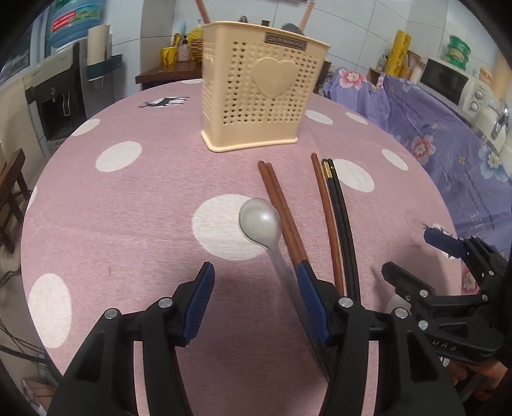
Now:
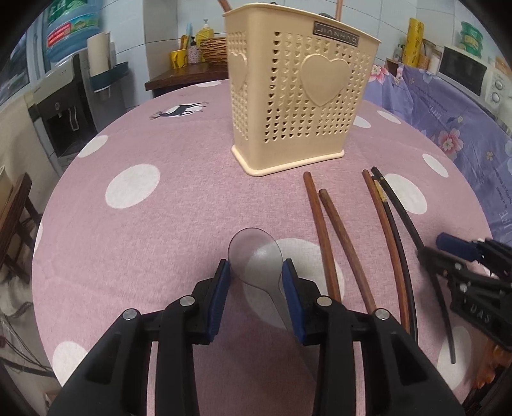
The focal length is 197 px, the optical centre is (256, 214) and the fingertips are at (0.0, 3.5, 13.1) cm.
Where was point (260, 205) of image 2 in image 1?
[216, 171]
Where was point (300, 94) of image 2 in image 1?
[253, 88]
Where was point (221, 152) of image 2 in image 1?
[193, 134]
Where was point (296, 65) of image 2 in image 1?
[250, 66]
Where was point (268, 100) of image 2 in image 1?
[227, 91]
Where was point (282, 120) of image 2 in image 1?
[238, 108]
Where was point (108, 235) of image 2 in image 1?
[95, 190]
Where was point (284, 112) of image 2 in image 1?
[240, 101]
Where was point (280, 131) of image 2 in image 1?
[236, 116]
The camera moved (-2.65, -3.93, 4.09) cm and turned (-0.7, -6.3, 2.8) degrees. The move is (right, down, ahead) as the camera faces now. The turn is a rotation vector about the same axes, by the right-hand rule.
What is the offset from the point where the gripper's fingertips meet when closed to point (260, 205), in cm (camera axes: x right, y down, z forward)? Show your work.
Same point in image 1: (216, 171)
Lens distortion: small
Corrected for the turn = (216, 171) rotated by (0.7, 6.3, -2.8) degrees = (236, 171)
Parallax in y = 171 - 205 = -34 px
Pixels from centre = 171 - 214 = -43 px
Depth = (focal length * move down - pixels from centre * move ahead) / parallax = (197 * (-3.93) - (-43) * 4.09) / (-34) = (-774.21 - (-175.87)) / (-34) = -598.34 / (-34) = 17.6 cm
Right of the camera = (x - centre x) * depth / focal length = (260 - 256) * 17.6 / 197 = 0.4 cm
Down from the camera = (y - centre y) * depth / focal length = (205 - 214) * 17.6 / 197 = -0.8 cm
Offset = (right, down, depth) - fingertips = (0.4, -0.8, 17.6) - (0.0, 3.5, 13.1) = (0.4, -4.3, 4.5) cm
Would closing now pinch that exact spot? no
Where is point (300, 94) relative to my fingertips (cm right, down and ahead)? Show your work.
Same point in image 1: (253, 88)
Lens distortion: too large to triangulate
Depth by eye ≈ 13.7 cm
Right of the camera ≈ 3.6 cm
Down from the camera ≈ -9.9 cm
Offset = (right, down, depth) - fingertips = (3.6, -9.9, 13.7) - (0.0, 3.5, 13.1) = (3.6, -13.4, 0.6) cm
Would closing now pinch that exact spot? no
